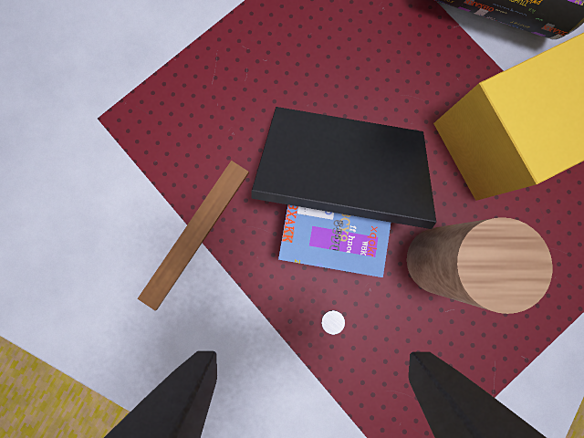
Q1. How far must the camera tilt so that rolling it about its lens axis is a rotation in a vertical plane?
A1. approx. 85 deg

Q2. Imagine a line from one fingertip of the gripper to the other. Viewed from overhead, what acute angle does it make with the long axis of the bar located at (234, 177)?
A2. approx. 57 deg

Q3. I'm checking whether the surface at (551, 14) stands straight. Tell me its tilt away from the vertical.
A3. approx. 14 deg

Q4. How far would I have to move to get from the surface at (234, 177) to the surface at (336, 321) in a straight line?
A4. approx. 5.6 inches

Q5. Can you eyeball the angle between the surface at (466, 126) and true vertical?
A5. approx. 0 deg

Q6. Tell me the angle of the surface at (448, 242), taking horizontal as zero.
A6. approx. 90 deg

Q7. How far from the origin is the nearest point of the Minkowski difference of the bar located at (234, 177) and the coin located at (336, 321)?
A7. approx. 4.5 inches

